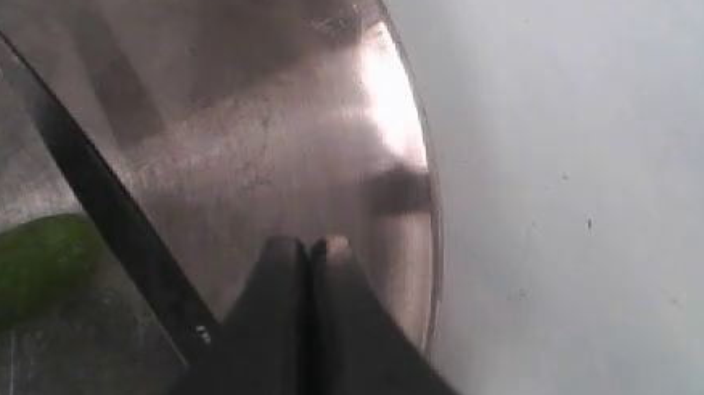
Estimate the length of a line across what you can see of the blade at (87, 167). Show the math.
Actual size: about 1.0 cm
Edges: (67, 181), (102, 158)
Size in the image = sqrt((102 - 67)^2 + (181 - 158)^2) = 42 px
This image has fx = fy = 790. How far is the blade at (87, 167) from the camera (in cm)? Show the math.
Distance = focal length * actual size / size in the image = 790 * 1.0 / 42 = 18.8 cm
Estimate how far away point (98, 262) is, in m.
0.20
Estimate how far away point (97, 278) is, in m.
0.20
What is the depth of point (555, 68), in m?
0.26
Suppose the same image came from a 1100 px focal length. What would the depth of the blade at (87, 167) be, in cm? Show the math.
Distance = focal length * actual size / size in the image = 1100 * 1.0 / 42 = 26.2 cm
